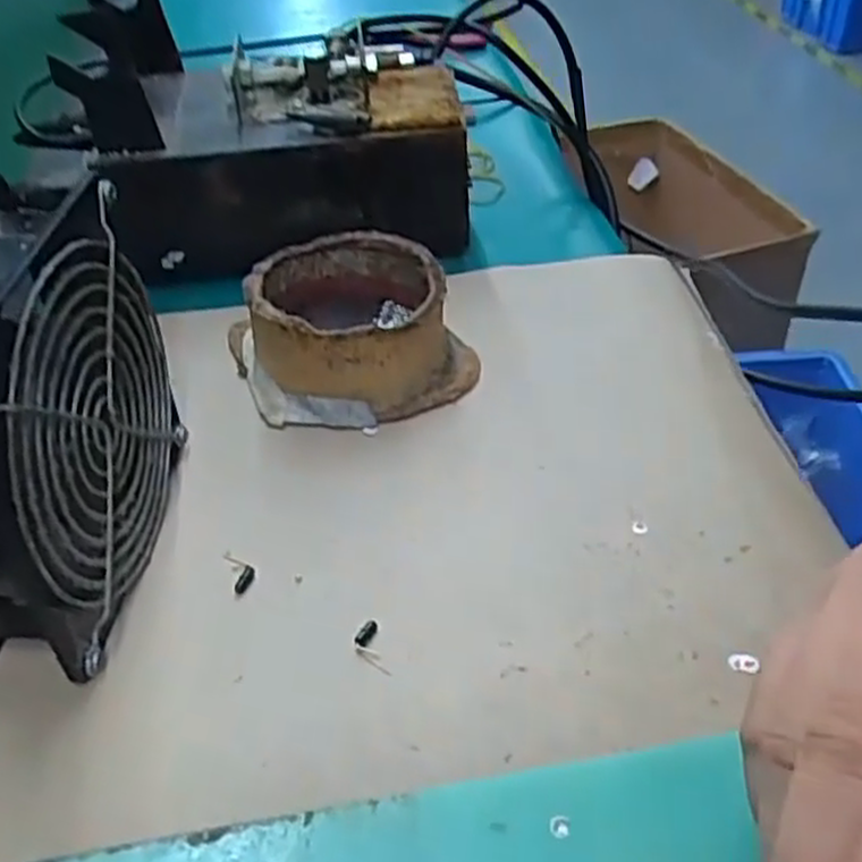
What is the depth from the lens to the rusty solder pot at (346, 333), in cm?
38.2
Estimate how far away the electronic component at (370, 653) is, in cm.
28.0
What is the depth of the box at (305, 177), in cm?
46.0
